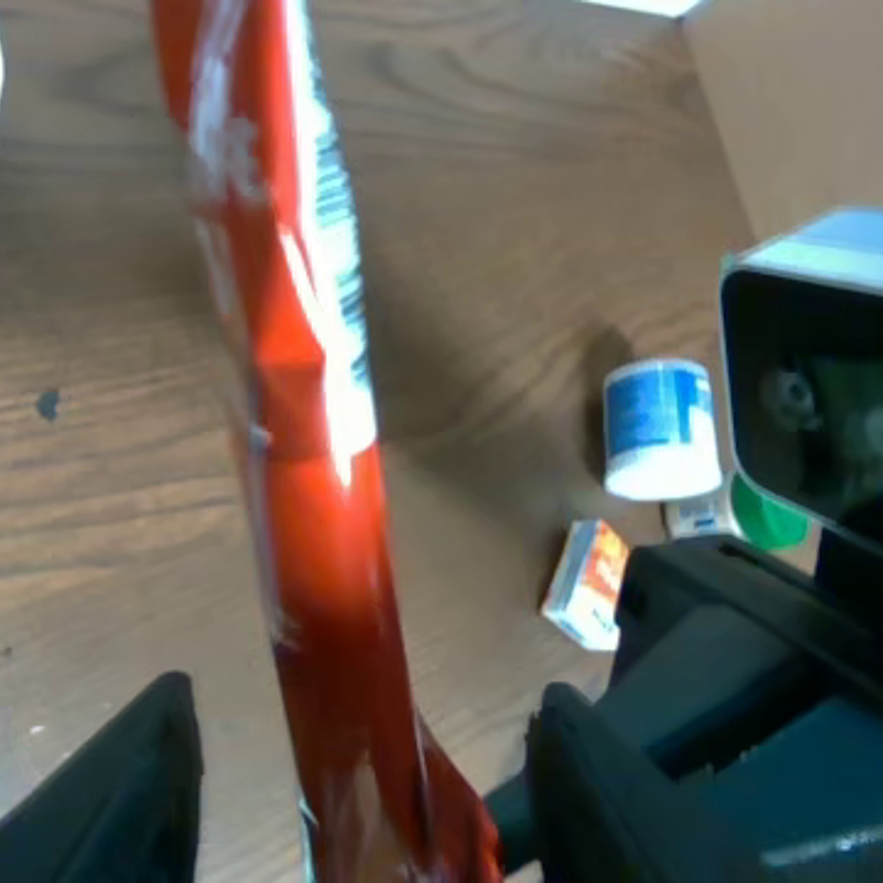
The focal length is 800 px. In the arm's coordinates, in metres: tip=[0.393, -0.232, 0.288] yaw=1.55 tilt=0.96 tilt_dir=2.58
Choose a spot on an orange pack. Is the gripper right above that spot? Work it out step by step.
Orange pack: pixel (396, 818)
Where the gripper would land: (366, 724)
Error right in the image ≈ 0.006 m
Error up in the image ≈ -0.011 m
Image right, in the arm's axes = (cos(yaw), sin(yaw)) = (cos(1.55), sin(1.55)) = (0.021, 1.000)
Image up, in the arm's axes = (-sin(yaw), cos(yaw)) = (-1.000, 0.021)
Move = error right × image right + error up × image up = 0.006 × (0.021, 1.000) + (-0.011) × (-1.000, 0.021) = (0.011, 0.006) m
New position = tip + move = (0.393, -0.232) + (0.011, 0.006) = (0.404, -0.226) m
Length of the move = √(0.011² + 0.006²) = 0.013 m
Lined up (within 0.02 m)? 0.013 < 0.02, so yes
